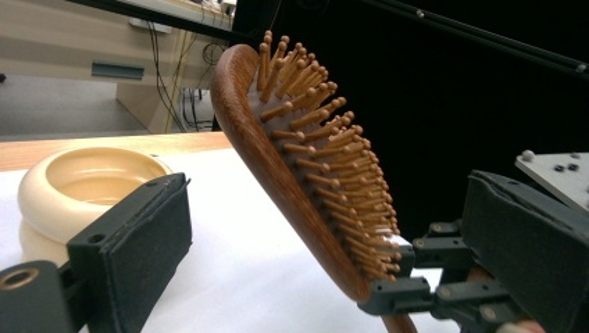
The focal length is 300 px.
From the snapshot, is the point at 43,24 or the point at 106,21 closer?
the point at 43,24

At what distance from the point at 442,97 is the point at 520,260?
1141mm

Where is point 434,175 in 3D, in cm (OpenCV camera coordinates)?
(53.0, 3.4, 114.5)

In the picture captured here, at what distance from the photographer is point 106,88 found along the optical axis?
1.965m

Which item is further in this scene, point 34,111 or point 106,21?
point 34,111

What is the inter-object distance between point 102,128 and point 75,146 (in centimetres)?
135.2

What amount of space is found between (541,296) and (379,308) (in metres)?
0.119

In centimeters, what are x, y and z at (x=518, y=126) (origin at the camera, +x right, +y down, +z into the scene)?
(71.1, -12.6, 94.9)

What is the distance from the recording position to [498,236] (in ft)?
0.265

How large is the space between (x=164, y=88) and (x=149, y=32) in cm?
27.5

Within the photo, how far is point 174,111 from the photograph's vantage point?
5.327 feet

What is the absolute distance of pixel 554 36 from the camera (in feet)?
2.795

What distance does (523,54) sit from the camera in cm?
88.8

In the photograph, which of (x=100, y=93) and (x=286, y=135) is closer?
(x=286, y=135)

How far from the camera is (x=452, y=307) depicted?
6.43 inches

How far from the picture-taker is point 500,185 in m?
0.082

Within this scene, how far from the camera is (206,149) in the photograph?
1.776 ft

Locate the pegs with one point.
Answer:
(316, 131)
